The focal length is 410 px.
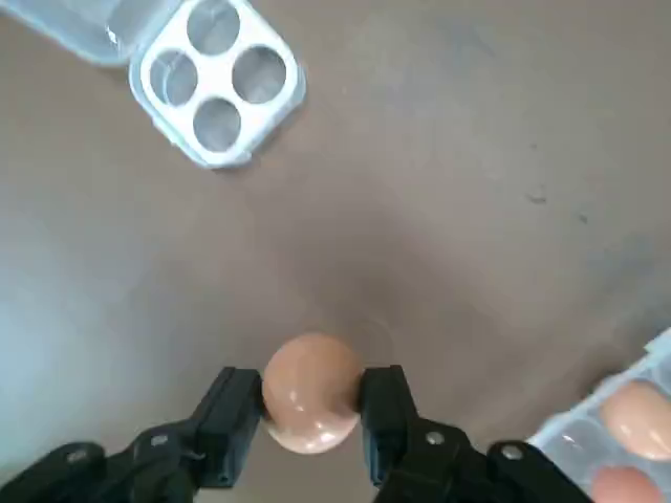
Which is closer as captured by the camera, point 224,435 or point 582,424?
point 224,435

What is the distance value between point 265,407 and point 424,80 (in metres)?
0.251

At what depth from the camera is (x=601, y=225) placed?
0.285m

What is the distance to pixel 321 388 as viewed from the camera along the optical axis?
0.412 feet

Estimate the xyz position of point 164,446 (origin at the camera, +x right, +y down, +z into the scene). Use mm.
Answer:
(-41, 45, 94)

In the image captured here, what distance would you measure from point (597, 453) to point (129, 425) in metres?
0.401

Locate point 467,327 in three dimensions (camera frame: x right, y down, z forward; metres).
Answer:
(0.100, 0.056, 0.314)

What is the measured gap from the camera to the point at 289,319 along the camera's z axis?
339 millimetres

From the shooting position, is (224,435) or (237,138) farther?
(237,138)

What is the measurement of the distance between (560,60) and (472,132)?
0.072 metres

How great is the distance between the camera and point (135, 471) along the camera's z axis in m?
0.087

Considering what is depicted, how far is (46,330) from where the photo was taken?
1.260ft

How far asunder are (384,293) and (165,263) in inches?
7.47

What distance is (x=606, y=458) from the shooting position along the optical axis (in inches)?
11.38

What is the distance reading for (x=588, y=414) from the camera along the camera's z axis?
285 millimetres

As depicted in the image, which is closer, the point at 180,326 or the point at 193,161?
the point at 193,161

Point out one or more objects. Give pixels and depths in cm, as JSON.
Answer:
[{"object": "small tray", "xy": [225, 71], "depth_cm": 28.2}]

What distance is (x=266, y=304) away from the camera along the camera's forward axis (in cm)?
34.0
